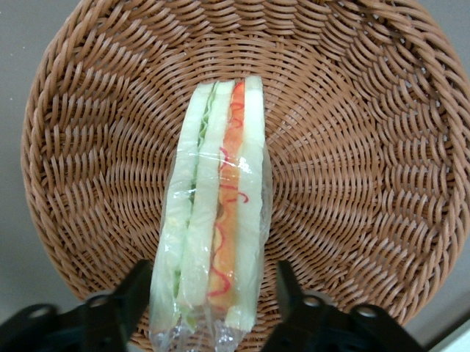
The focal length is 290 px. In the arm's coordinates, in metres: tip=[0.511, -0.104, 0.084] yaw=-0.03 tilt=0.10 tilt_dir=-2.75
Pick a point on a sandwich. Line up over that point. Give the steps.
Sandwich: pixel (216, 221)
Where the gripper would land: (215, 270)
Offset right in the image ≈ 0.005 m
Offset up in the image ≈ 0.037 m
Image right, in the arm's axes = (cos(yaw), sin(yaw)) = (cos(-0.03), sin(-0.03)) = (1.000, -0.030)
Image up, in the arm's axes = (-sin(yaw), cos(yaw)) = (0.030, 1.000)
Move = offset right × image right + offset up × image up = 0.005 × (1.000, -0.030) + 0.037 × (0.030, 1.000) = (0.006, 0.037) m
Target = tip + move = (0.511, -0.104) + (0.006, 0.037) = (0.517, -0.067) m
Length of the move = √(0.006² + 0.037²) = 0.037 m
Lined up before the move (within 0.02 m)? 0.037 ≥ 0.02, so no
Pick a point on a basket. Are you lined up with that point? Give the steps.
Basket: pixel (352, 146)
Where the gripper would land: (215, 270)
Offset right in the image ≈ 0.093 m
Offset up in the image ≈ 0.065 m
Image right, in the arm's axes = (cos(yaw), sin(yaw)) = (cos(-0.03), sin(-0.03)) = (1.000, -0.030)
Image up, in the arm's axes = (-sin(yaw), cos(yaw)) = (0.030, 1.000)
Move = offset right × image right + offset up × image up = 0.093 × (1.000, -0.030) + 0.065 × (0.030, 1.000) = (0.095, 0.062) m
Target = tip + move = (0.511, -0.104) + (0.095, 0.062) = (0.606, -0.042) m
Length of the move = √(0.095² + 0.062²) = 0.113 m
Lined up (within 0.02 m)? 0.113 ≥ 0.02, so no
